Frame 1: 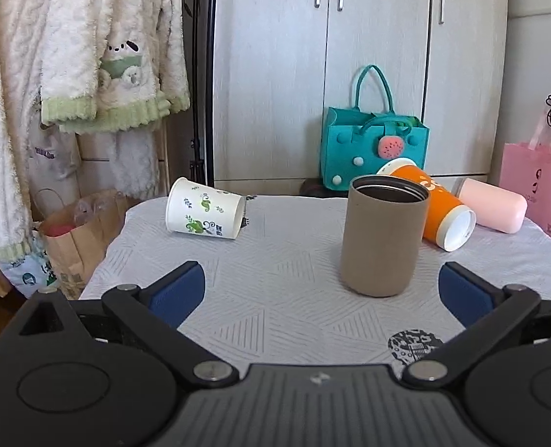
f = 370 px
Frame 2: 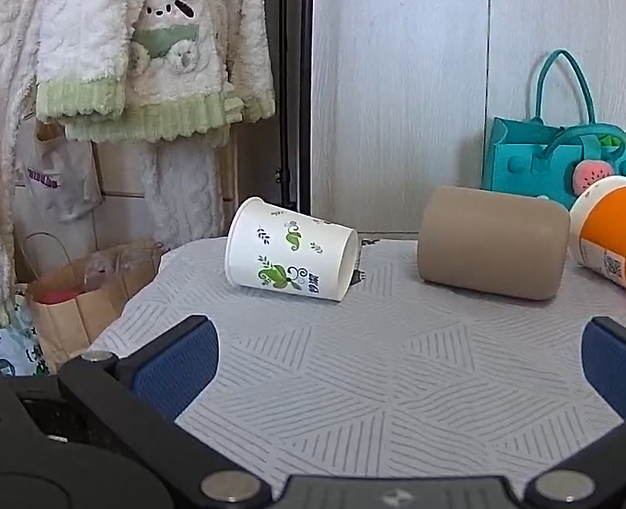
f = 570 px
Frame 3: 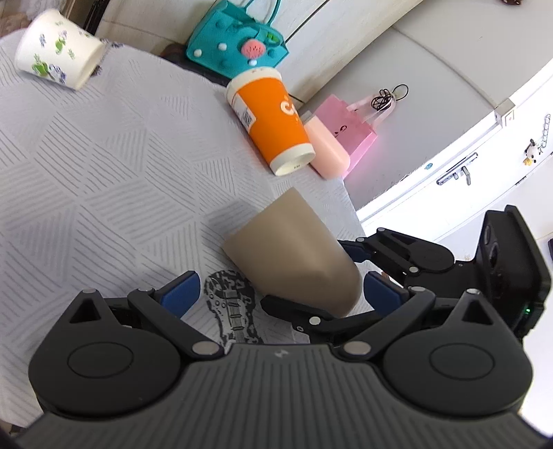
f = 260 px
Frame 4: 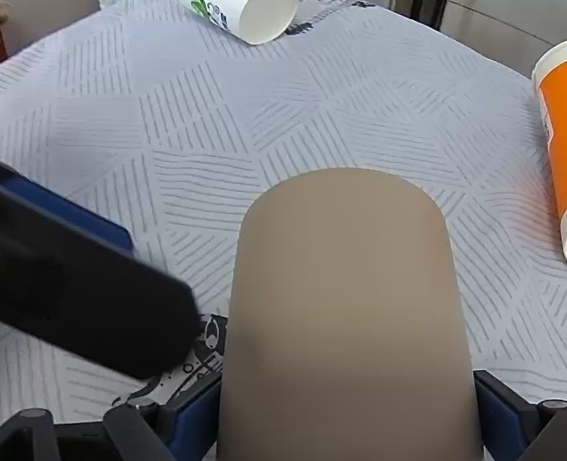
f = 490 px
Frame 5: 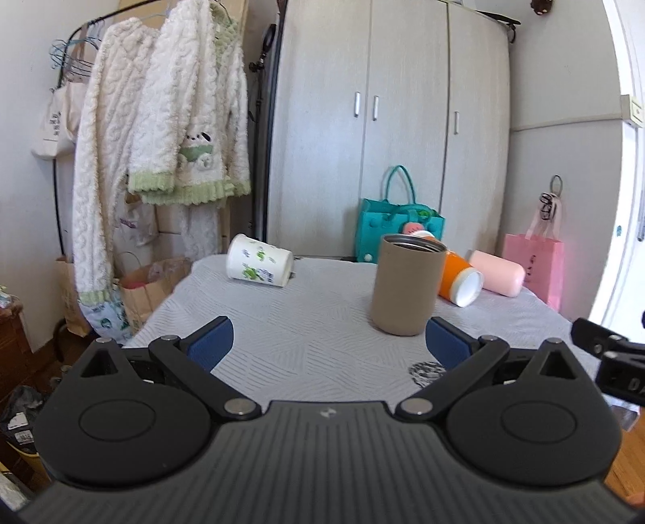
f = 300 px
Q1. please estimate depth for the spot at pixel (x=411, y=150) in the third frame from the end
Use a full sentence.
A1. From where the picture was taken, the spot at pixel (x=411, y=150) in the third frame from the end is about 846mm away.

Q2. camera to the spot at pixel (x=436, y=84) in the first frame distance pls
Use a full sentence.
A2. The image puts the spot at pixel (x=436, y=84) in the first frame at a depth of 1089mm.

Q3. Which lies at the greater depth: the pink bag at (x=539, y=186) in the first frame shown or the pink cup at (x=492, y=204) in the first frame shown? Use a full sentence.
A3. Of the pink bag at (x=539, y=186) in the first frame shown and the pink cup at (x=492, y=204) in the first frame shown, the one sitting further away is the pink bag.

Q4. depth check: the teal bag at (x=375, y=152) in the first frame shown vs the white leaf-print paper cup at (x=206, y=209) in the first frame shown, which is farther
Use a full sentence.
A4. From the camera's viewpoint, the farther of the teal bag at (x=375, y=152) in the first frame shown and the white leaf-print paper cup at (x=206, y=209) in the first frame shown is the teal bag.

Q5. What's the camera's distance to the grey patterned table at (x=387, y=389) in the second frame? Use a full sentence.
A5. From where the picture was taken, the grey patterned table at (x=387, y=389) in the second frame is about 302mm away.

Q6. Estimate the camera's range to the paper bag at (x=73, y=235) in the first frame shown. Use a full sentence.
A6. The image puts the paper bag at (x=73, y=235) in the first frame shown at a depth of 937mm.

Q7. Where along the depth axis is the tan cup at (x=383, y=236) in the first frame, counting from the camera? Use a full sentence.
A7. The tan cup at (x=383, y=236) in the first frame lies at roughly 307mm from the camera.

